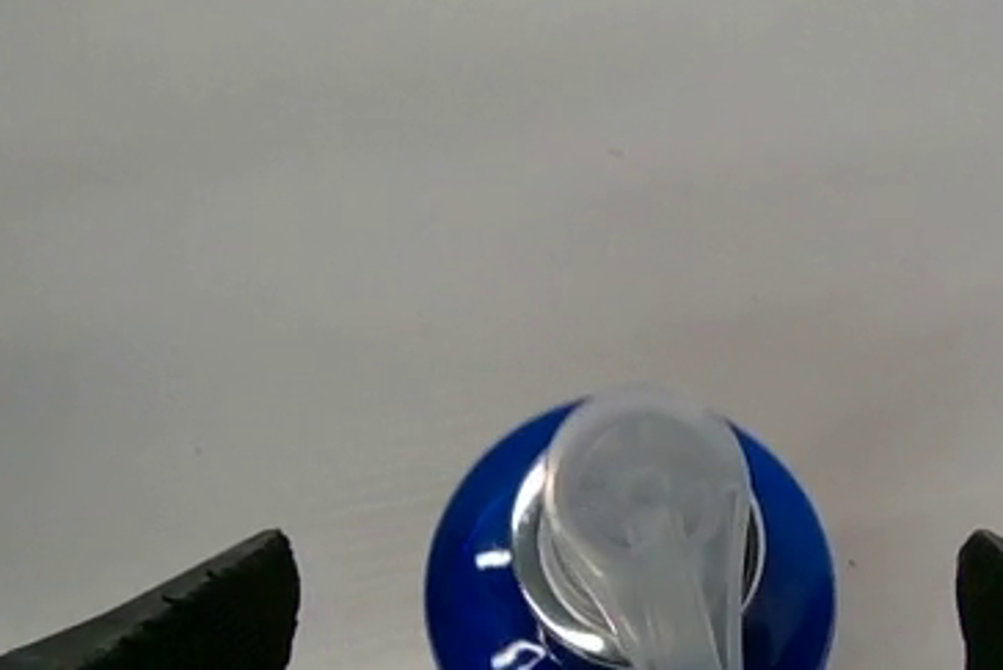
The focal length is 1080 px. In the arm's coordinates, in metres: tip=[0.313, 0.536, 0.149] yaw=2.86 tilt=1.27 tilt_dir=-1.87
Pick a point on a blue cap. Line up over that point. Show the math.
Blue cap: pixel (629, 599)
Where the gripper would land: (623, 561)
Error right in the picture ≈ -0.002 m
Error up in the picture ≈ -0.015 m
Picture right, in the arm's axes = (cos(yaw), sin(yaw)) = (cos(2.86), sin(2.86)) = (-0.961, 0.278)
Picture up, in the arm's axes = (-sin(yaw), cos(yaw)) = (-0.278, -0.961)
Move = error right × picture right + error up × picture up = -0.002 × (-0.961, 0.278) + (-0.015) × (-0.278, -0.961) = (0.006, 0.014) m
Target = tip + move = (0.313, 0.536) + (0.006, 0.014) = (0.319, 0.550) m
Distance to move = √(0.006² + 0.014²) = 0.015 m
Lined up already (within 0.02 m)? 0.015 < 0.02, so yes
